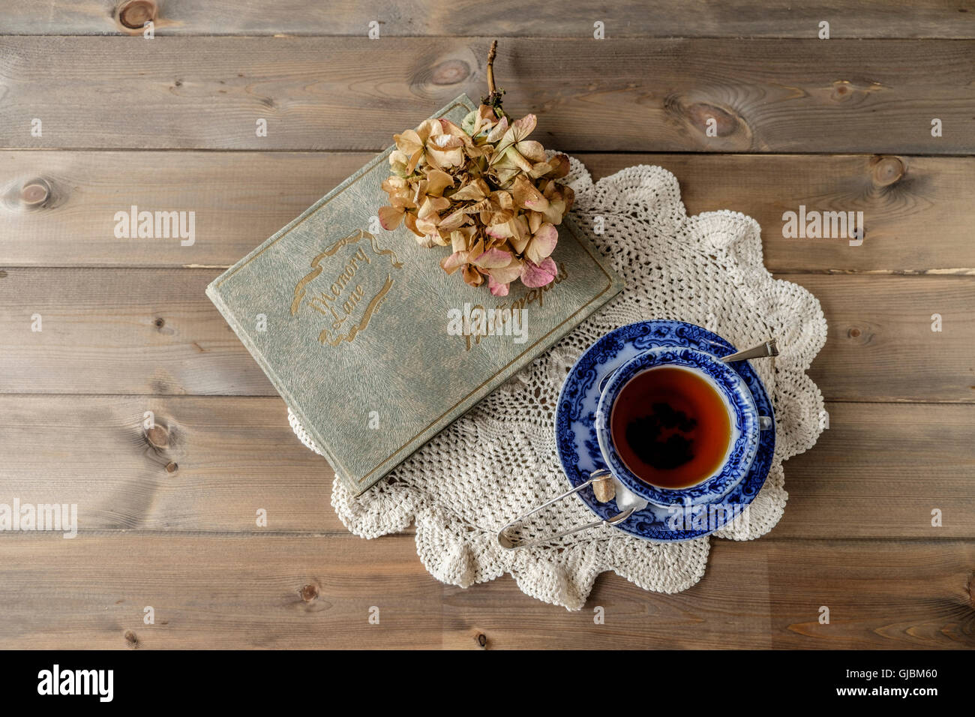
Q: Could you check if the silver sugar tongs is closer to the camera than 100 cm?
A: yes
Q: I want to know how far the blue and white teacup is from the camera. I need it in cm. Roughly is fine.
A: 50 cm
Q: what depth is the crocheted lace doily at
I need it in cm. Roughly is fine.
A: 56 cm
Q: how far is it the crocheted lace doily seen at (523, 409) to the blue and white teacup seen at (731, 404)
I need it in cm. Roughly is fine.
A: 14 cm
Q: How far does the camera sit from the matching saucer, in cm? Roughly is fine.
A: 52 cm
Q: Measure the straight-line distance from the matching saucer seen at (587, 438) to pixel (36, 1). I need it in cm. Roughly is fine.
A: 53 cm
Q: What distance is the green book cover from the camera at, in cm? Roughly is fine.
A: 55 cm
